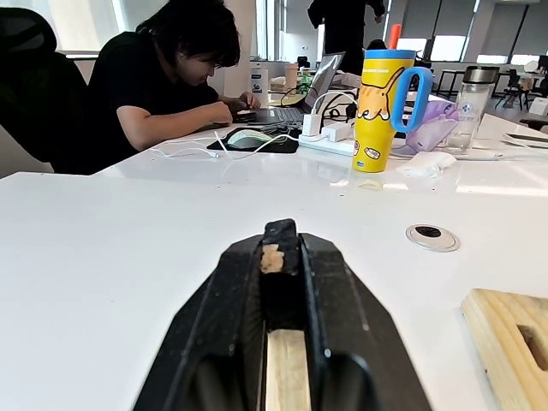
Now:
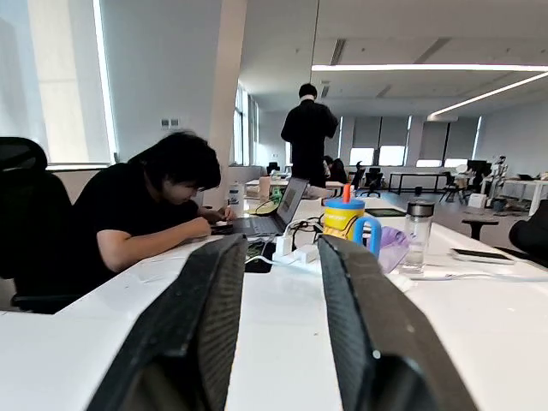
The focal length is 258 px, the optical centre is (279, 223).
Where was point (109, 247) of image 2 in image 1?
[130, 124]
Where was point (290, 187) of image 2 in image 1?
[320, 72]
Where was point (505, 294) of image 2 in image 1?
out of view
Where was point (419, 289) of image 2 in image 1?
[460, 166]
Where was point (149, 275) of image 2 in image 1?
[174, 151]
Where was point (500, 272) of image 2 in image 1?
out of view
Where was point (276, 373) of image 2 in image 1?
[299, 218]
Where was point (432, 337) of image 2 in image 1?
on the gripper
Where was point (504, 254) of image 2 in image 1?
out of view
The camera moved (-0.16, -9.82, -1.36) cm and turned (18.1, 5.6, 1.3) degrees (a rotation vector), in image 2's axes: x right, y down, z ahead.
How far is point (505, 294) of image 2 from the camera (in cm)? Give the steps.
In image 1: out of view, so can't triangulate
Depth by eye ≈ 57.9 cm
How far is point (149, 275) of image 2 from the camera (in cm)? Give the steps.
In image 1: (174, 151)
Lens distortion: small
With the camera's turn undone = (174, 151) rotated by (-18.1, -5.6, -1.3) degrees = (147, 236)
Disparity in y = 236 - 275 = -39 px
Pixels from centre = 236 - 223 = 13 px
Depth = (focal length * move down - pixels from centre * move ahead) / disparity = (258 * (-9.82) - 13 * (-1.36)) / (-39) = (-2533.56 - (-17.68)) / (-39) = -2515.88 / (-39) = 64.5 cm
